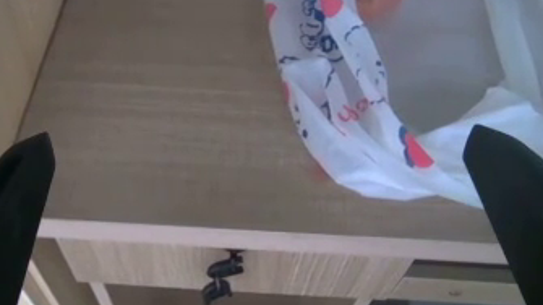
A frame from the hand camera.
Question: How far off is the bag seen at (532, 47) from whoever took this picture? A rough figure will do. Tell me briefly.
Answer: The distance between the lens and the bag seen at (532, 47) is 0.46m.

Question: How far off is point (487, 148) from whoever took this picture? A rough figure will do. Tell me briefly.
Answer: The distance between the lens and point (487, 148) is 0.12m.

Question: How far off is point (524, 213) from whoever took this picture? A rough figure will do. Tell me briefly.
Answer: The distance between the lens and point (524, 213) is 0.11m.

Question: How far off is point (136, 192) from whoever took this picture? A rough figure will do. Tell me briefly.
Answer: The distance between the lens and point (136, 192) is 0.38m.

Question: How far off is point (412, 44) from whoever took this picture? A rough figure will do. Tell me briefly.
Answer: The distance between the lens and point (412, 44) is 0.48m.

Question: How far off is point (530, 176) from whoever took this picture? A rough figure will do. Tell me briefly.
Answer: The distance between the lens and point (530, 176) is 0.11m.

